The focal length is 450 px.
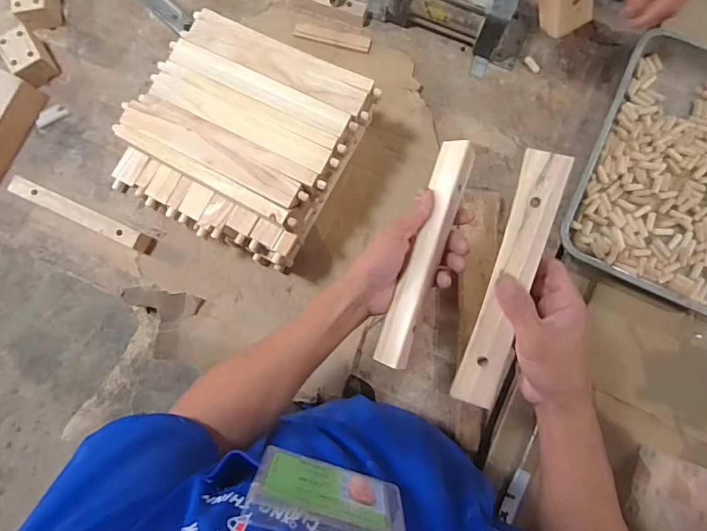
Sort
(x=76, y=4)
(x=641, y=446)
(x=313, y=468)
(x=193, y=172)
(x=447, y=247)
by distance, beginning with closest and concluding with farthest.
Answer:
(x=313, y=468), (x=447, y=247), (x=193, y=172), (x=641, y=446), (x=76, y=4)

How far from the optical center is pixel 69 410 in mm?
1468

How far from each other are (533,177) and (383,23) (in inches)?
18.86

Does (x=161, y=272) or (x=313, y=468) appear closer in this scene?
(x=313, y=468)

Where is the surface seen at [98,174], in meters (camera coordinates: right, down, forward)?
(-0.416, -0.148, 0.719)

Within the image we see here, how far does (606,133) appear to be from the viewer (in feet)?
2.303

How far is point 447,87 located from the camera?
749mm

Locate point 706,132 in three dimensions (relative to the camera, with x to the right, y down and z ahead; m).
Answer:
(0.549, -0.208, 0.739)

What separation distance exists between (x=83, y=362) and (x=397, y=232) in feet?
4.651

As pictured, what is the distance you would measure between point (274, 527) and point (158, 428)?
0.163 metres

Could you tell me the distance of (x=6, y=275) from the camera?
1.495 metres

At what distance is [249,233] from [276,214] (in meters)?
0.061

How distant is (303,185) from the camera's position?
56.1 cm

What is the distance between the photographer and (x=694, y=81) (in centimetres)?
74.8

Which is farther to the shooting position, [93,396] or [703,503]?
[93,396]

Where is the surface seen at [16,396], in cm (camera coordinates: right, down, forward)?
(-109.6, 42.3, 141.9)

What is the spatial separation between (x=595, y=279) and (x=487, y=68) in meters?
0.377

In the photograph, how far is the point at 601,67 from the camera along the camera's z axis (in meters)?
0.749

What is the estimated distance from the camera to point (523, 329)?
41.9 centimetres

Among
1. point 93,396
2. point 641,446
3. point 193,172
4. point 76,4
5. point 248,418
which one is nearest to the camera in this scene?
point 248,418

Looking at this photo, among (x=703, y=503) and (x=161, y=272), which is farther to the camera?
(x=161, y=272)

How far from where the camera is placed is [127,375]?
57.33 inches

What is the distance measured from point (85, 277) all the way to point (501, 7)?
0.749m
